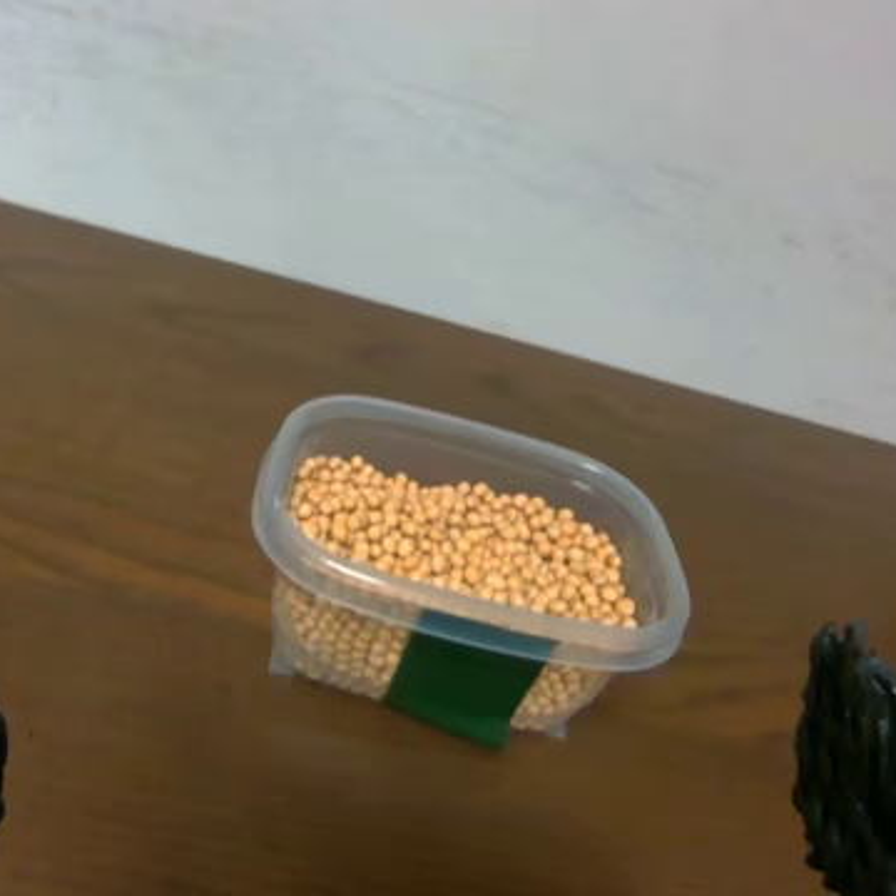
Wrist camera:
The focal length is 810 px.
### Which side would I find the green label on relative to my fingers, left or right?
right

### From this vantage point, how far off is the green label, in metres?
0.283 meters

